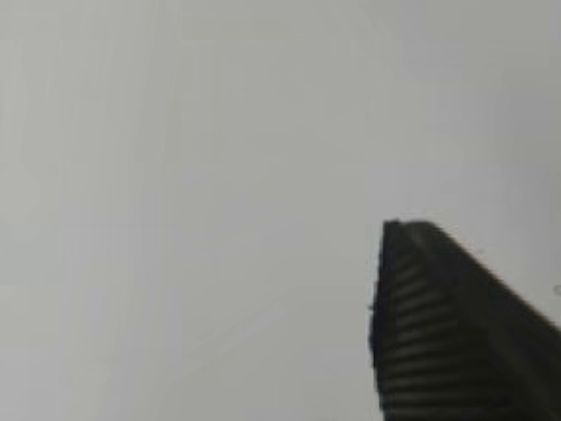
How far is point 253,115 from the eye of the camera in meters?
0.403

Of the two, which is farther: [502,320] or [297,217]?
[297,217]

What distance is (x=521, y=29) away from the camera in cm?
44.7

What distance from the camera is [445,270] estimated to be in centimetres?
10.6

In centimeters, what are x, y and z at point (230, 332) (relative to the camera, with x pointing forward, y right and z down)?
(35.3, -1.9, 4.4)

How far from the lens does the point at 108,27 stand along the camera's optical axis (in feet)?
1.367

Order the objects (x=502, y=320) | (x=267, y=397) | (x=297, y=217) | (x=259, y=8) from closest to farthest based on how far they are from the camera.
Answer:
(x=502, y=320) < (x=267, y=397) < (x=297, y=217) < (x=259, y=8)

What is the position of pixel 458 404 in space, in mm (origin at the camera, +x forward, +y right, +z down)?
(98, 17, 19)

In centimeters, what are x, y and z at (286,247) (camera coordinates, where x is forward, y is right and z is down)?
(37.3, 0.2, 1.4)

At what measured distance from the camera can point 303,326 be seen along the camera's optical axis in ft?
1.173

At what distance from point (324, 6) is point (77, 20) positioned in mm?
116

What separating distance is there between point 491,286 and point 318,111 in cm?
30.8

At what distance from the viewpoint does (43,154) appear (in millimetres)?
379

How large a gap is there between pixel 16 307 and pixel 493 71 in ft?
0.765

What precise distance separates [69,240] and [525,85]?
0.214 metres

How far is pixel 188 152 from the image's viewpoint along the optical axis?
0.389m

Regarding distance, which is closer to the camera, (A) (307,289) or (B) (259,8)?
(A) (307,289)

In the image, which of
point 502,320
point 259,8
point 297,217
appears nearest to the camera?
point 502,320

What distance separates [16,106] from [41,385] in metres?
0.122

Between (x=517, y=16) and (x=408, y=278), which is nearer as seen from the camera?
(x=408, y=278)

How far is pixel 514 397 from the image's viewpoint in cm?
8.5

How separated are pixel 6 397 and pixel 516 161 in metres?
0.226

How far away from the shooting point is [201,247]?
36.8 centimetres
